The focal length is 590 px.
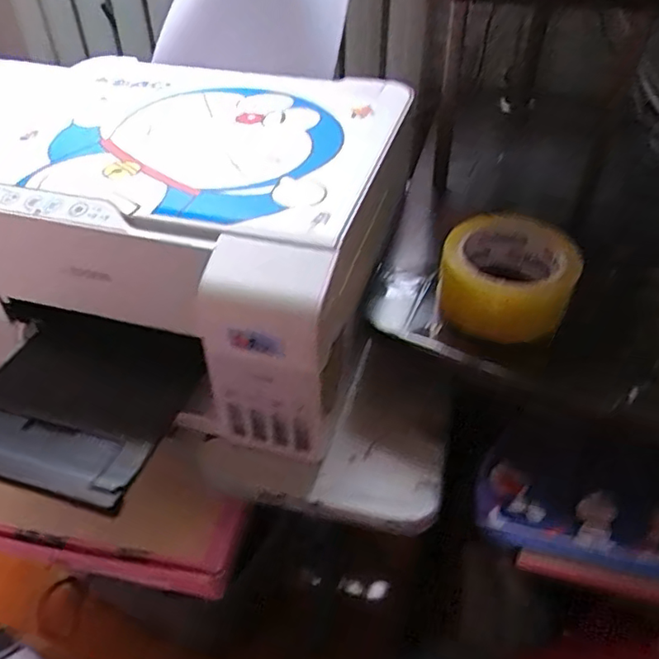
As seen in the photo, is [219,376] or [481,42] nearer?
[219,376]

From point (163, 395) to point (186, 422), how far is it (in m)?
0.039

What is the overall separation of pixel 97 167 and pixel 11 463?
23.5cm

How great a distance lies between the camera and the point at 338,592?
72.2 cm

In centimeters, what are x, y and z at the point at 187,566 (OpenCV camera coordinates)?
(-11.8, 19.7, 48.9)

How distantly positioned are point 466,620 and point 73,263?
543mm

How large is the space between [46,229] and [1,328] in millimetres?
171

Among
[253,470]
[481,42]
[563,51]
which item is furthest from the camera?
[563,51]

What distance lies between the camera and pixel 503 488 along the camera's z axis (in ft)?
1.459

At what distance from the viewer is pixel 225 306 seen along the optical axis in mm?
393

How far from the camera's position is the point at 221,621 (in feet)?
2.430

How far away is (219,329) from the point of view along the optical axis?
0.402 meters

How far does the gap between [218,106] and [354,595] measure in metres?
0.573

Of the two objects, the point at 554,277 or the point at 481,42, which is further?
the point at 481,42

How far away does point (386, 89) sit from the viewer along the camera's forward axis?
607 millimetres

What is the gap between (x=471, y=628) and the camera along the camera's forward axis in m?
0.645

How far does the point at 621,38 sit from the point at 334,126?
1.154 ft

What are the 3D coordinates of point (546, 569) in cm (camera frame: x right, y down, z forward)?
(15.6, 17.2, 42.4)

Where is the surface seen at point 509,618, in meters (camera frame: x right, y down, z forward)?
(0.190, 0.305, 0.622)

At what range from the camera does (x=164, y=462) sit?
1.661ft

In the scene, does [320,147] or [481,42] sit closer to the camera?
[320,147]

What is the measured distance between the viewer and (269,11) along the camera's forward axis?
2.761ft

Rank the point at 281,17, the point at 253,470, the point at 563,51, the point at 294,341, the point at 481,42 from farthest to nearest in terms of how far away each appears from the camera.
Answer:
the point at 281,17
the point at 563,51
the point at 481,42
the point at 253,470
the point at 294,341
